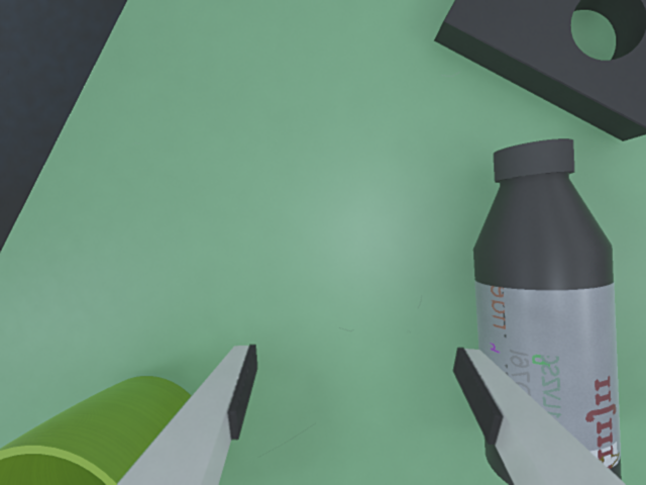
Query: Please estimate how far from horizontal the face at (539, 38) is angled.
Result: 0°
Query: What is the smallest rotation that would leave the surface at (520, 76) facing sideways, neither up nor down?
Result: 0°
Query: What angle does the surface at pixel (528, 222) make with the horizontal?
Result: 42°
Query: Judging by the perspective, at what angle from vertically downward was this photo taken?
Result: 4°
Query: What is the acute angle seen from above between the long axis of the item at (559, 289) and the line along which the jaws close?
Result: 85°
